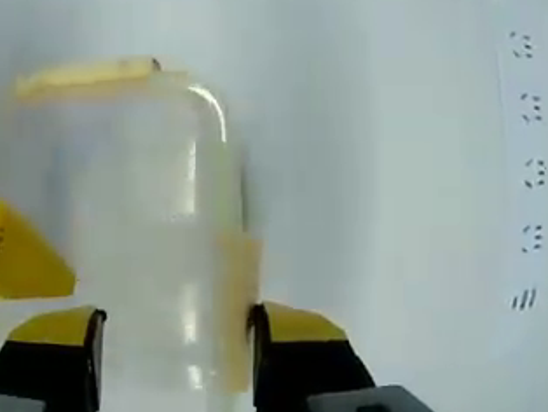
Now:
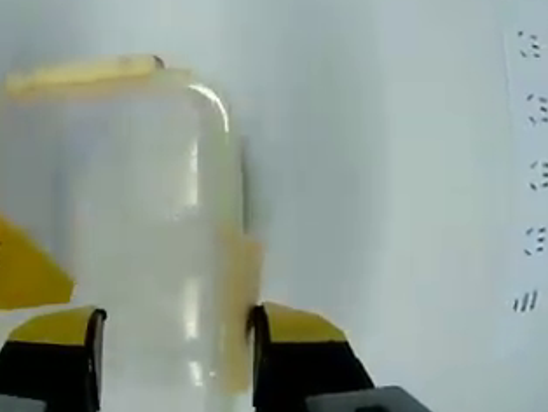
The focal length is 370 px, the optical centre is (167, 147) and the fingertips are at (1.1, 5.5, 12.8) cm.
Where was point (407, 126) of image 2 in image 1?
[396, 129]
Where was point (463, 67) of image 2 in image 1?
[454, 70]
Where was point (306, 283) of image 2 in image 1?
[304, 282]
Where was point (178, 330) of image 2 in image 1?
[177, 333]
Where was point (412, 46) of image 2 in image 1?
[401, 50]
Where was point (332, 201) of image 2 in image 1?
[319, 204]
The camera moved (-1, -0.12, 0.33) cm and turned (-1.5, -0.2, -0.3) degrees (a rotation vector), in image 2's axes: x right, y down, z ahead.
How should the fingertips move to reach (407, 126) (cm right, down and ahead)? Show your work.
Same point in image 1: (396, 129)
Lens distortion: too large to triangulate
Estimated depth ≈ 16.9 cm
Right of the camera ≈ 12.9 cm
Down from the camera ≈ -1.1 cm
Offset = (right, down, depth) - fingertips = (12.9, -1.1, 16.9) - (1.1, 5.5, 12.8) = (11.8, -6.6, 4.1) cm
If I closed now, would that point be between the fingertips? no
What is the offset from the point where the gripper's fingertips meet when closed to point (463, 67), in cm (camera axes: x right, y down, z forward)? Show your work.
Same point in image 1: (454, 70)
Lens distortion: too large to triangulate
Estimated depth ≈ 16.1 cm
Right of the camera ≈ 17.2 cm
Down from the camera ≈ -4.7 cm
Offset = (right, down, depth) - fingertips = (17.2, -4.7, 16.1) - (1.1, 5.5, 12.8) = (16.1, -10.2, 3.3) cm
If I closed now, would that point be between the fingertips? no
